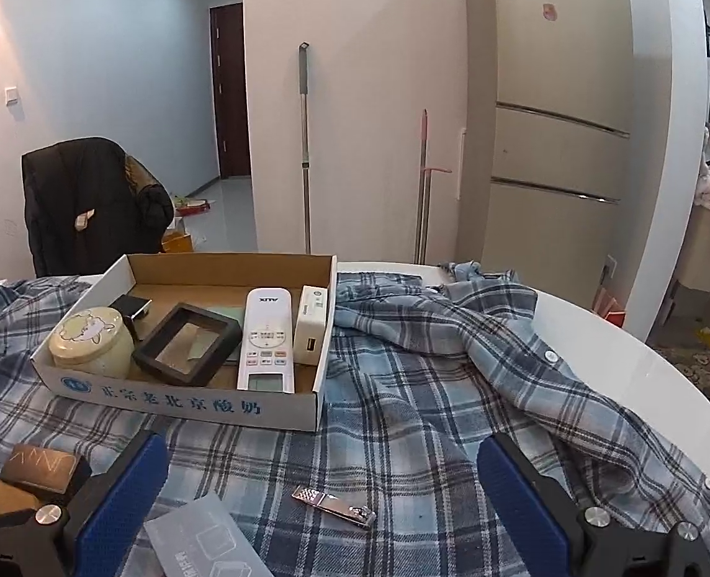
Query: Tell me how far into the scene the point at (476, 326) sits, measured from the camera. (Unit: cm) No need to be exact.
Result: 30 cm
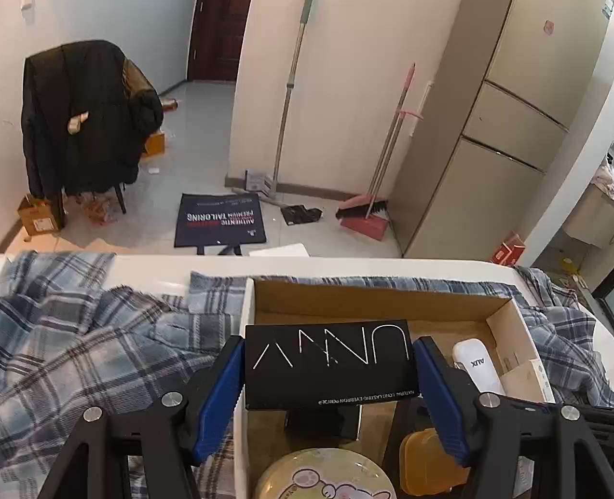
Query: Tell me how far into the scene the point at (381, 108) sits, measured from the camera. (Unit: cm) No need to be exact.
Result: 134 cm
